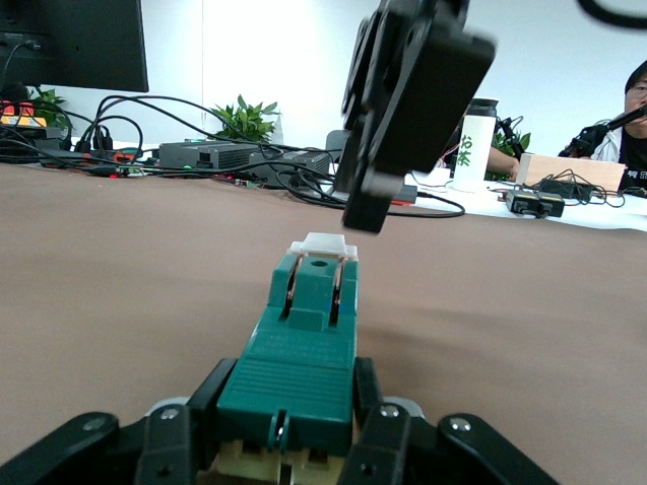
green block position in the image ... (304, 354)
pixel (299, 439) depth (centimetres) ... 11.8
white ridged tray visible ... no
